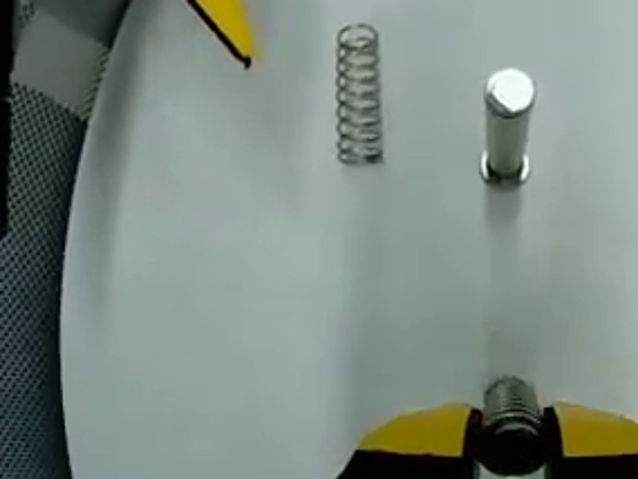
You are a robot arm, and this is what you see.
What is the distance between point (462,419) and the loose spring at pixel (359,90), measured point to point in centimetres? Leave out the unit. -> 12.0
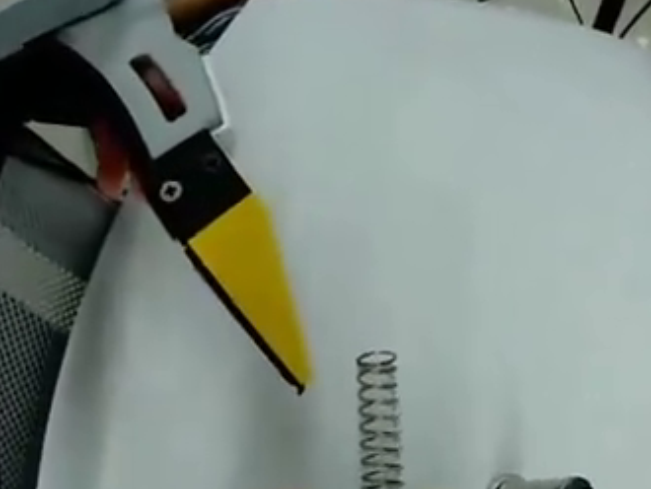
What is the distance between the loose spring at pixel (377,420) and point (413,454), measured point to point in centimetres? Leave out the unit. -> 1.9
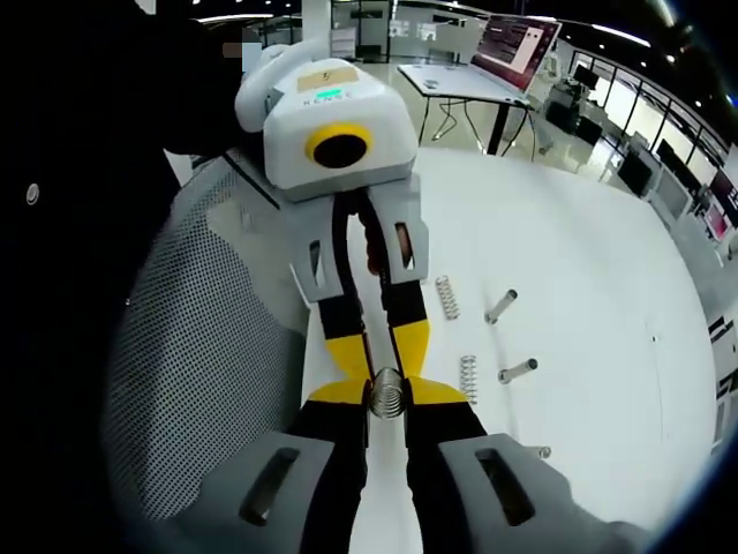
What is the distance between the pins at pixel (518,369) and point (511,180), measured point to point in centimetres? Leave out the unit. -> 40.0
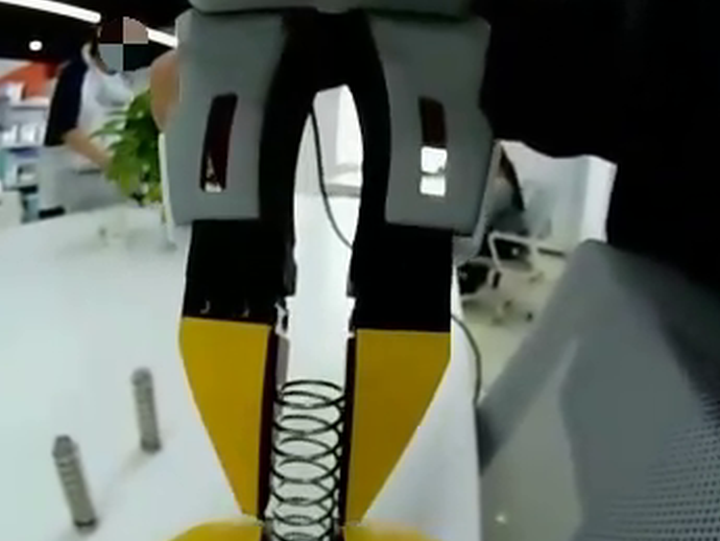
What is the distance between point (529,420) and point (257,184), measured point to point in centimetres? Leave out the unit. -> 27.8
